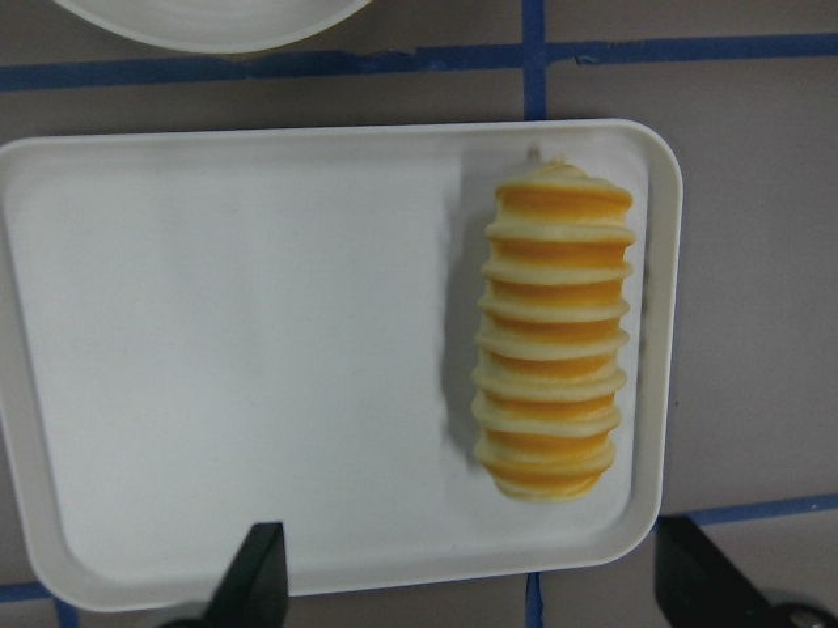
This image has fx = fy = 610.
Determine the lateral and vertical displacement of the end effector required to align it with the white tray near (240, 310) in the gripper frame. 9.5 centimetres left and 4.6 centimetres up
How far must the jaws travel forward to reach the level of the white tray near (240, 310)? 12.3 centimetres
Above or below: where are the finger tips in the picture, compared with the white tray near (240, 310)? below
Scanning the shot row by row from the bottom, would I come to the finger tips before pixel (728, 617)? no
